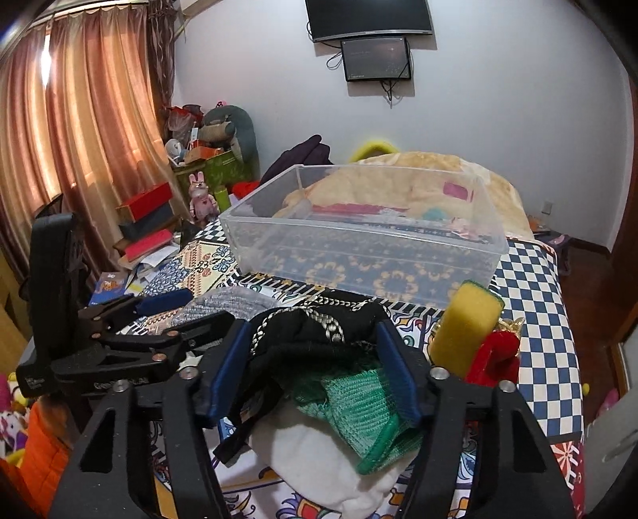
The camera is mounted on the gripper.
Q1. Estimate the camera's range to the spot at x=354, y=177. No need to be exact.
A1. 31 cm

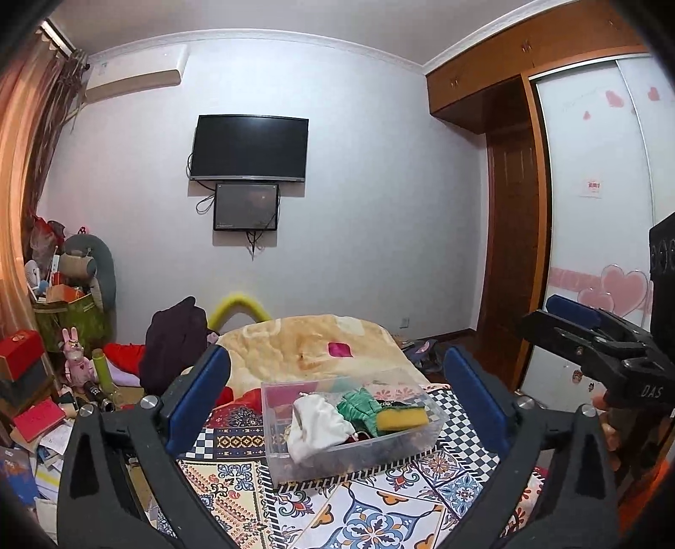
Q2. Estimate the camera's range to the spot at x=459, y=322. No need to be exact.
A2. 232 cm

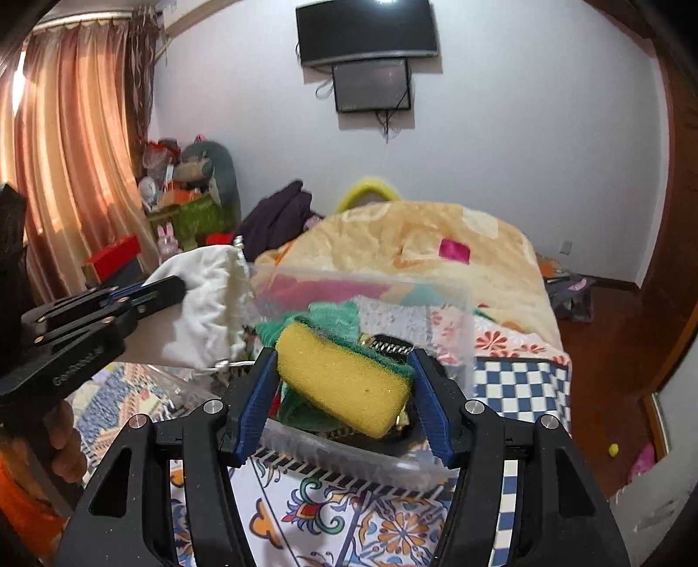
Q3. Estimate the camera's range to the spot at x=366, y=352. No need to be exact.
A3. 10 cm

